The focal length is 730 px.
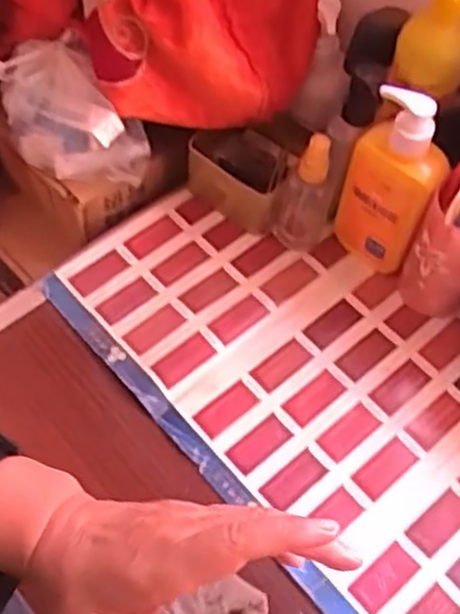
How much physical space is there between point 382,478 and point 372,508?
2.6 centimetres

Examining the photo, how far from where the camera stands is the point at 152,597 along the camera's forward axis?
34.4cm

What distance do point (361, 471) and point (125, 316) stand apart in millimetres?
233

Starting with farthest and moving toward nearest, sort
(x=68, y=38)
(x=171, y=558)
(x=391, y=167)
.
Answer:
(x=68, y=38) → (x=391, y=167) → (x=171, y=558)

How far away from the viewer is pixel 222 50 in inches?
23.00

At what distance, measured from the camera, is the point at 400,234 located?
61.5cm

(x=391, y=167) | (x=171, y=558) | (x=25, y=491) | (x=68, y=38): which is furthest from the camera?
(x=68, y=38)

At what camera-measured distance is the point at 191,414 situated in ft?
1.952

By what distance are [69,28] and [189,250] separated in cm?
21.9

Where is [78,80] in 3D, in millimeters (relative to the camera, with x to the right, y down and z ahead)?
(-133, -197, 635)

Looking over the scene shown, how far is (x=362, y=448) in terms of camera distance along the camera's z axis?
1.917ft

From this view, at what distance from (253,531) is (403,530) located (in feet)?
0.839

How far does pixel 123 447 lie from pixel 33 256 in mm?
256

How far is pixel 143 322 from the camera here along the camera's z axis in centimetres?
62.7

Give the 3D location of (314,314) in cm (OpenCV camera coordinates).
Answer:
(7.4, 0.6, 64.6)

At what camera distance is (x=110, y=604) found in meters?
0.347

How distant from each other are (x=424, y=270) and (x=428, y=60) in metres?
0.163

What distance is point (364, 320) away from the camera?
645 millimetres

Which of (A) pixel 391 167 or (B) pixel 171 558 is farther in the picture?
(A) pixel 391 167

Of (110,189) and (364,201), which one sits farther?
(110,189)

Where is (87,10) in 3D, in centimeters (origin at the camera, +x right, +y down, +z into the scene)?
(-11.7, -24.2, 59.6)

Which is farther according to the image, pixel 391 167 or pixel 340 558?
pixel 391 167

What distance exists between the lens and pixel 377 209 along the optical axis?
2.021 feet
